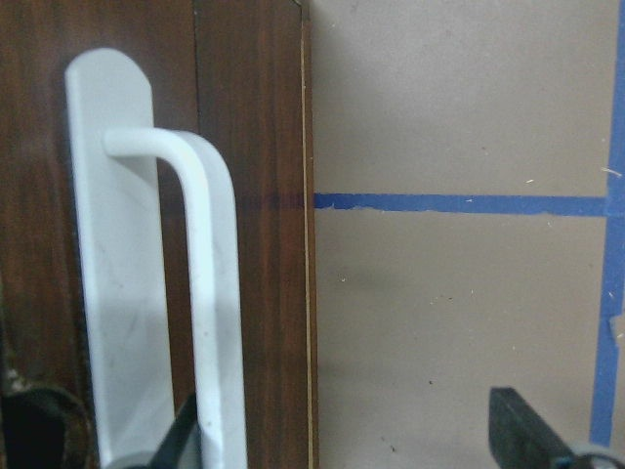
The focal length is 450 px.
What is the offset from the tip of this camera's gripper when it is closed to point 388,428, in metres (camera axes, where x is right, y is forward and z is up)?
(0.033, 0.118, -0.060)

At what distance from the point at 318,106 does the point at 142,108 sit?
0.507 feet

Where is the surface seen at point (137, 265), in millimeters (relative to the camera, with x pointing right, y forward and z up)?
(-50, 129, -8)

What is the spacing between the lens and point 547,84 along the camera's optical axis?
226mm

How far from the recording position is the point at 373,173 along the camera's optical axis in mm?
262

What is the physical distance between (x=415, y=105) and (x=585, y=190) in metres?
0.096

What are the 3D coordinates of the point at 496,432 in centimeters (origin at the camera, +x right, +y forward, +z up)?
(5.6, 14.0, -6.1)

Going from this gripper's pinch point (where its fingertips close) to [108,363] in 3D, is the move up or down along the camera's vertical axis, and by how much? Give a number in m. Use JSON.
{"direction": "up", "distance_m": 0.024}

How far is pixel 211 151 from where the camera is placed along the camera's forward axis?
0.119m

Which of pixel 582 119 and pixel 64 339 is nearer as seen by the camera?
pixel 64 339

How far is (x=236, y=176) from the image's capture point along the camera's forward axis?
0.191 meters

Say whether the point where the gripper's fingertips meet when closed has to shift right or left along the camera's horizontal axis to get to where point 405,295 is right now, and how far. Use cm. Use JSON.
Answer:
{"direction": "right", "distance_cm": 4.1}

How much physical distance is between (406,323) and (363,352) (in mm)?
33

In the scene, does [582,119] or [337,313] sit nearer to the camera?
[582,119]

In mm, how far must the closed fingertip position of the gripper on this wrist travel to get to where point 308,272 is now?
115

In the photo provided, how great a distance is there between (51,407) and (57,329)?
1.9cm

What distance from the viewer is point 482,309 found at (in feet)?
0.819

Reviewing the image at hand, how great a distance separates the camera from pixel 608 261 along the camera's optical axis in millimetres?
225

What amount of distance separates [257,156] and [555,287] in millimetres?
166

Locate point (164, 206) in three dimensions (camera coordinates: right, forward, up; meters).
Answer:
(-0.047, 0.143, 0.009)

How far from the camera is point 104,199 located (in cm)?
11.9

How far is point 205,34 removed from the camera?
167 millimetres

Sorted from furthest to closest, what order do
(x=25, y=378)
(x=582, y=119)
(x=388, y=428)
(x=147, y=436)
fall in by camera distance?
(x=388, y=428)
(x=582, y=119)
(x=147, y=436)
(x=25, y=378)

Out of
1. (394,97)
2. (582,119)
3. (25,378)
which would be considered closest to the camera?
(25,378)

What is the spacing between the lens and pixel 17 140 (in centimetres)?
10.1

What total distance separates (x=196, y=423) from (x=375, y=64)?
0.208 meters

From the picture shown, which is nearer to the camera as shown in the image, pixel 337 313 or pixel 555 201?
pixel 555 201
